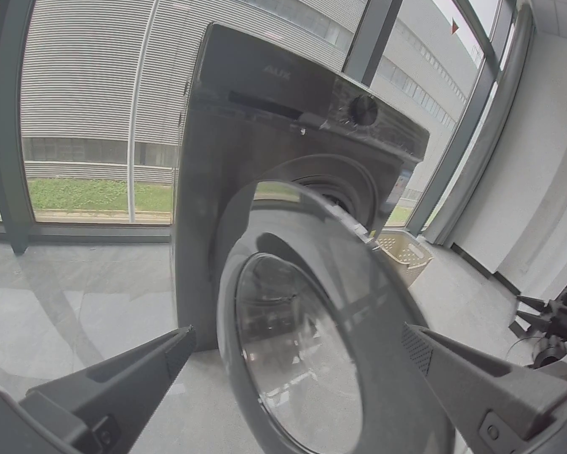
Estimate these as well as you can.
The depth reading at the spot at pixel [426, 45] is 0.948 m.
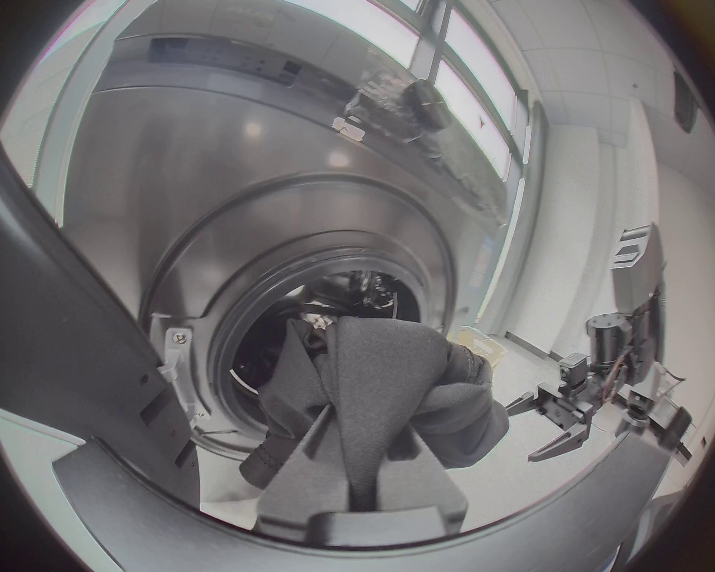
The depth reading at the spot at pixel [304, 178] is 0.133 m.
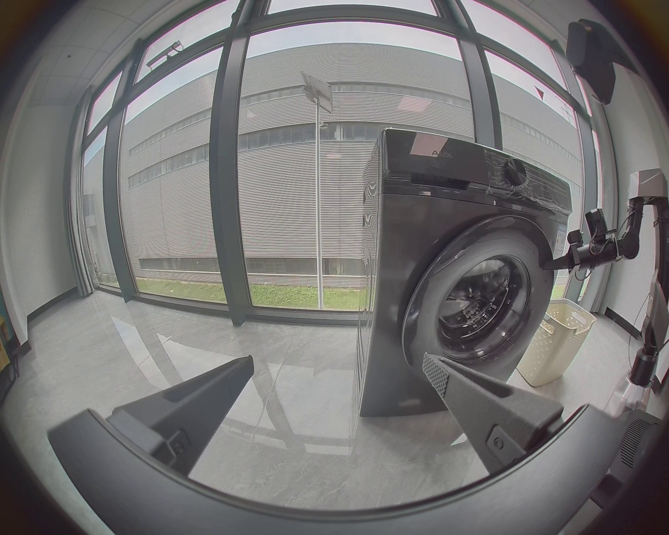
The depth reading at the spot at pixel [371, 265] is 0.410 m.
